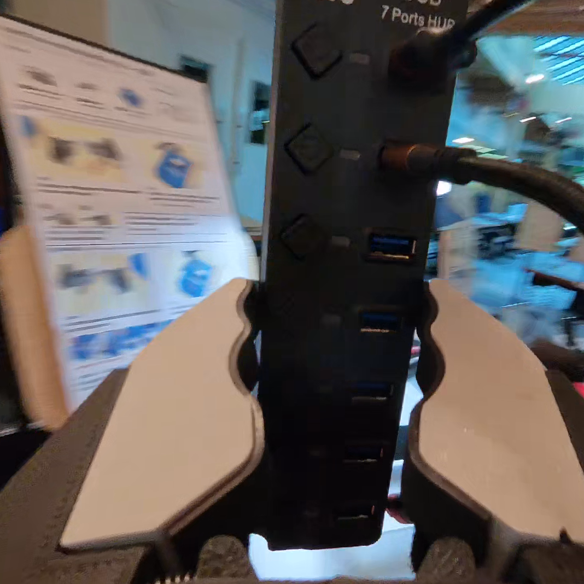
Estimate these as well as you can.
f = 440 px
How far is the black USB hub seen at (359, 199) from where the picture was taken?
(a) 11.7 cm (b) 25.0 cm
Answer: (a)
How much farther into the scene does pixel (538, 28) lie than pixel (111, 227)?
(a) 232.8 cm (b) 414.3 cm (c) 130.8 cm
Answer: (b)
In this picture, how far from the camera is pixel (99, 94)?
(a) 59.4 cm (b) 125.1 cm
Answer: (a)
Would pixel (92, 191) be farther from the viewpoint than pixel (578, 453)?
(a) Yes (b) No
Answer: (a)
